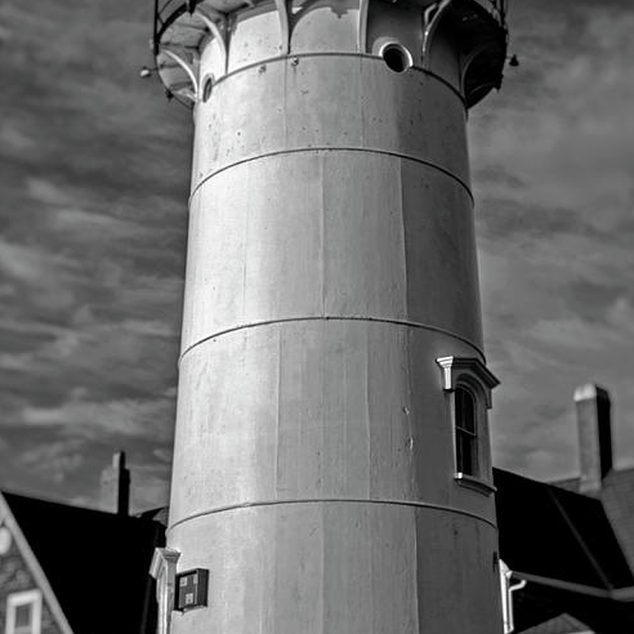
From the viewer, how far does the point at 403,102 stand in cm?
2262

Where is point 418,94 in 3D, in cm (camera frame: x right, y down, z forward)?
(153, -337, 2287)

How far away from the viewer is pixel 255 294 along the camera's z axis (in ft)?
70.6

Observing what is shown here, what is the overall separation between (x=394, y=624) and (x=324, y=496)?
1920mm

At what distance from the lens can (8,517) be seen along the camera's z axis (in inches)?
1253

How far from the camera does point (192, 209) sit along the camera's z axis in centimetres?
2358

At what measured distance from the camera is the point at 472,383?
22.2 metres

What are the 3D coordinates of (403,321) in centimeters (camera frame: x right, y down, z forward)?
(123, 6, 2135)

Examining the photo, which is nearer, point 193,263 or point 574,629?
point 193,263

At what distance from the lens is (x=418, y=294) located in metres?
21.6

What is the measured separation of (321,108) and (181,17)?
3298 millimetres

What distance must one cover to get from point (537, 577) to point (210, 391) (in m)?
11.1

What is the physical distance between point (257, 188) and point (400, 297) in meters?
2.69

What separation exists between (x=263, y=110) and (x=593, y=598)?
1441 cm

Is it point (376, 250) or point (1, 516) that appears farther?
point (1, 516)

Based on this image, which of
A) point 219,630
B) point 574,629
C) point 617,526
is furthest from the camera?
point 617,526

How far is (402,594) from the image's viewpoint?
790 inches

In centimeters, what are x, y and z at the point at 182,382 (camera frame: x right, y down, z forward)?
(-203, 98, 2280)

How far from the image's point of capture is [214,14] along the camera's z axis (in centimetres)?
2357

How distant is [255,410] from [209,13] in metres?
6.60

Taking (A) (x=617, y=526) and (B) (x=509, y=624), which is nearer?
(B) (x=509, y=624)

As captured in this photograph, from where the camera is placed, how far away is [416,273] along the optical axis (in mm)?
21721

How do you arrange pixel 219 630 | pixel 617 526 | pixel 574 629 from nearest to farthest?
pixel 219 630, pixel 574 629, pixel 617 526
